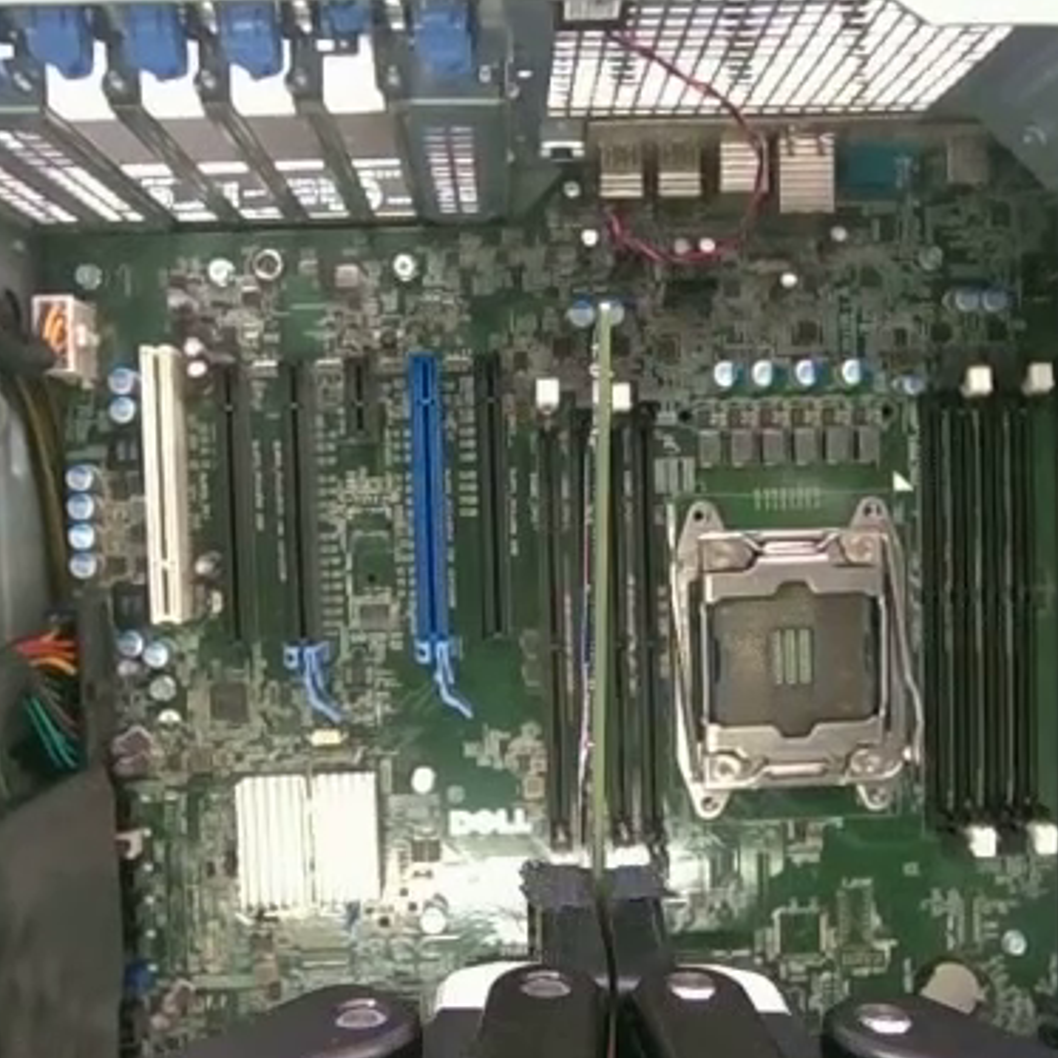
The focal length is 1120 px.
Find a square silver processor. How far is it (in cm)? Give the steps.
Pixel: (798, 693)
Endpoints: (788, 532), (801, 784)
Apparent size = √((801 − 788)² + (784 − 532)²) = 252 px
Physical size ≈ 8.2 cm
Distance from the camera = focal length × physical size / apparent size = 1120 × 8.2 / 252 = 36.4 cm
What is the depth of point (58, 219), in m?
0.337
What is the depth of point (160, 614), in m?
0.343
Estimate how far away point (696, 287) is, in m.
0.358
